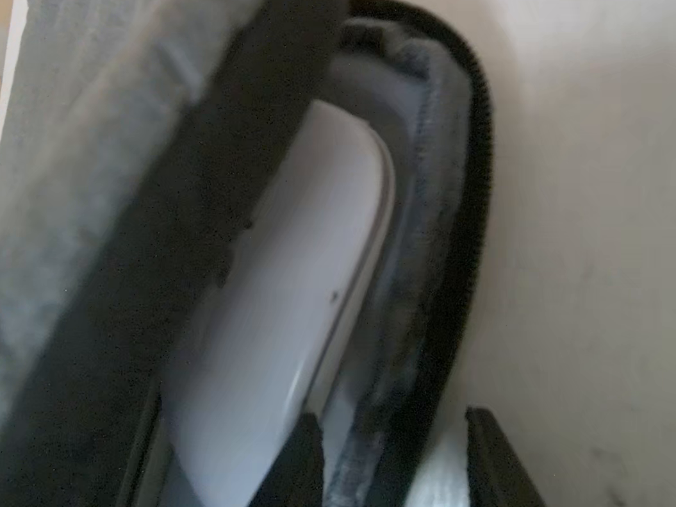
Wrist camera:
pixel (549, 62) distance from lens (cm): 9.7
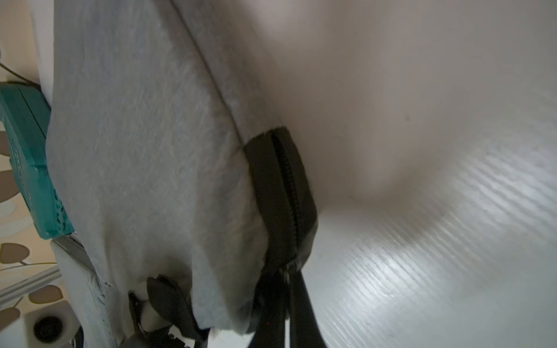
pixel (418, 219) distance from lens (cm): 9.6
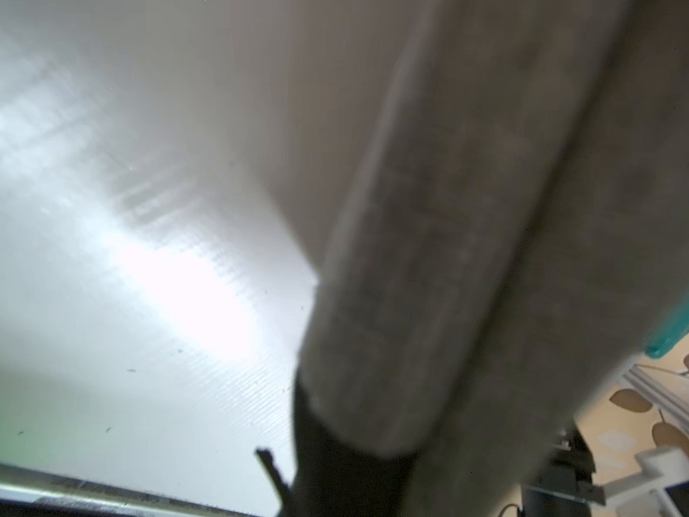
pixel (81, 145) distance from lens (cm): 8.0
